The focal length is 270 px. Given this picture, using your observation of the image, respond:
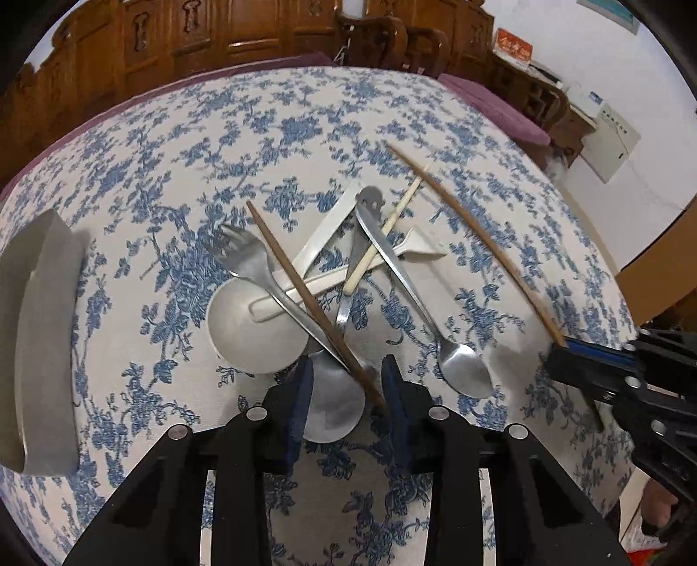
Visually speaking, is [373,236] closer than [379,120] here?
Yes

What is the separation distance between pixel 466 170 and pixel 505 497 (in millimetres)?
302

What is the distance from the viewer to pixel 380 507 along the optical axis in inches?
4.41

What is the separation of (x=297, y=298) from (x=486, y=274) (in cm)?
14.5

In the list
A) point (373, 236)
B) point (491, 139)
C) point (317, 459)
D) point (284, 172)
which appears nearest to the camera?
point (317, 459)

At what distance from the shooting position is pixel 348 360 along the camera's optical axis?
0.142m

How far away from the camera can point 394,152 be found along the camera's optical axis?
0.825ft

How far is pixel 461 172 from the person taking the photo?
254 mm

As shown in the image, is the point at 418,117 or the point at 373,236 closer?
the point at 373,236

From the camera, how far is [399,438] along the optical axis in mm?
78

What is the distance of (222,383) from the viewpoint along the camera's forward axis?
133 millimetres

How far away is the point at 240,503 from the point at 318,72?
565mm

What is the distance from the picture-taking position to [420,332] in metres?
0.163

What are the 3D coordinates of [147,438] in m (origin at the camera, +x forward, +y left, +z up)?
(0.108, 0.119, -0.084)

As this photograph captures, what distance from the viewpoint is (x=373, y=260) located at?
16.5 cm

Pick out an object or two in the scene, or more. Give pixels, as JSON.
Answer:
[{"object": "grey rectangular tray", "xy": [39, 340]}]

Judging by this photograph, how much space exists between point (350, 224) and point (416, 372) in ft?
0.378

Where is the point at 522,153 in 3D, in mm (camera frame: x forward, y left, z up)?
(330, -291, 239)
